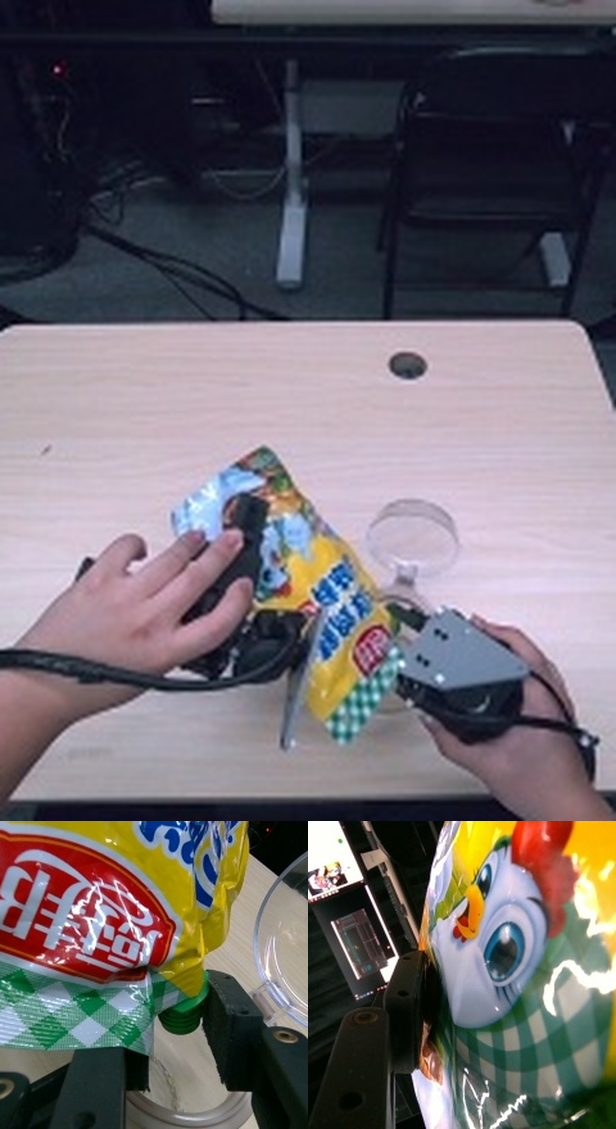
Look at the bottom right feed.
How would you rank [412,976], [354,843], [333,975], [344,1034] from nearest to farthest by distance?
1. [344,1034]
2. [412,976]
3. [354,843]
4. [333,975]

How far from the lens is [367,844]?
5.633 ft

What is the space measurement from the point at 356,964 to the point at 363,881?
51.7 centimetres

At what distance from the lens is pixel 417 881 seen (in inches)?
80.14

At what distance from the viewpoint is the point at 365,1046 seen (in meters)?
0.07

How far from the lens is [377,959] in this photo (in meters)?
1.76

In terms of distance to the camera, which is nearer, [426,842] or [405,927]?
[426,842]

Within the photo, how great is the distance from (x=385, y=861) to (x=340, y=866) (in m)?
0.47

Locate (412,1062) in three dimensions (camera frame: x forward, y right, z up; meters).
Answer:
(0.092, -0.017, -0.029)

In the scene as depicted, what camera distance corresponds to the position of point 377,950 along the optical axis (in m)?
1.76

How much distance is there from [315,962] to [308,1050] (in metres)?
0.69

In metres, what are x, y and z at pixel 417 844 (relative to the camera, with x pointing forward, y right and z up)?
(1.206, -0.195, 0.572)

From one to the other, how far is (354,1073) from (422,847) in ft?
4.24

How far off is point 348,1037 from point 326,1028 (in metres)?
2.33

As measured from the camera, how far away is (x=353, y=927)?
5.646 feet

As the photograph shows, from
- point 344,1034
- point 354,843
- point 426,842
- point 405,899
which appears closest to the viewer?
point 344,1034

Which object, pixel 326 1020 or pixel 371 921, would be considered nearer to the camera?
pixel 371 921

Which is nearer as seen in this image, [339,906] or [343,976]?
[339,906]

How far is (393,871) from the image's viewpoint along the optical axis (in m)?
1.35

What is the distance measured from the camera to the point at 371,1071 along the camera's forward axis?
6.2 cm

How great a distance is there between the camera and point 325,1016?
2115 millimetres

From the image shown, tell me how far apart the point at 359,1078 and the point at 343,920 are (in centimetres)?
183.6

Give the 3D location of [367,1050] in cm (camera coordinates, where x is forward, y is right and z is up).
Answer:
(6.8, -2.3, -1.9)
